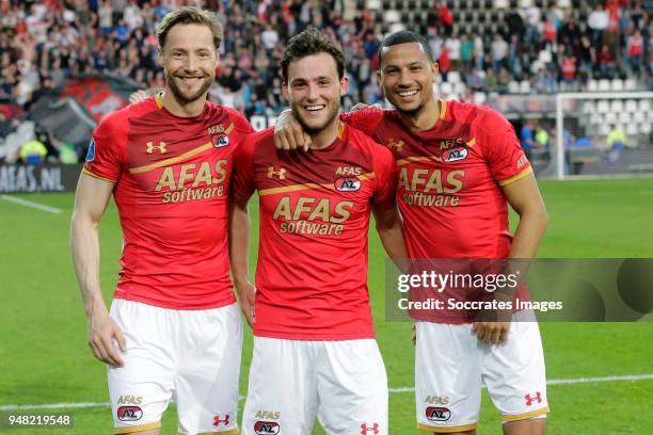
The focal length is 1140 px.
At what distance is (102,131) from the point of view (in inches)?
190

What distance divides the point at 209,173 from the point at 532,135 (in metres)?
21.1

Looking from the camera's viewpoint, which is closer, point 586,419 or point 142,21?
point 586,419

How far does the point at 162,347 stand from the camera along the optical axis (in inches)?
187

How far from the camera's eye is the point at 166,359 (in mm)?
4758

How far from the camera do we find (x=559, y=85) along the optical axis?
93.6 feet

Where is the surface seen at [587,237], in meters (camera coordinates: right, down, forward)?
(3.46, 0.26, 15.12)

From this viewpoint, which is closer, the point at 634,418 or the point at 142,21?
the point at 634,418

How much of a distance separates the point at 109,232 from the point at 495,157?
11.6m

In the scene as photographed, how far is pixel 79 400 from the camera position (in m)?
7.47

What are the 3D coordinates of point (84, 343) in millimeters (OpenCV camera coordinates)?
(-1962, 1026, 9258)

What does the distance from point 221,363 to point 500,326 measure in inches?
47.6

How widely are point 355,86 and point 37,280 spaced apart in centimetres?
1565

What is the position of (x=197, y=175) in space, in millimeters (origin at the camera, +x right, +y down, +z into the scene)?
(-547, -179, 4855)

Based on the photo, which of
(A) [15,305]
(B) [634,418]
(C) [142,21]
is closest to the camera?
(B) [634,418]

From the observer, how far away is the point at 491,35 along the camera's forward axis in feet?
102

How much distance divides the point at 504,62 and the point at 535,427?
2526cm

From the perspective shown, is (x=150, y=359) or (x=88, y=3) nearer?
(x=150, y=359)

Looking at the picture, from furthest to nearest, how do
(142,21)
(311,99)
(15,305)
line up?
(142,21) > (15,305) > (311,99)

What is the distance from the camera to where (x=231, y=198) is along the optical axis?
498 cm

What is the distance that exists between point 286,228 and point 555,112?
22.1 meters

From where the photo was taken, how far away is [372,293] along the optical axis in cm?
1124

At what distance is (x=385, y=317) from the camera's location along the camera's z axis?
10195mm
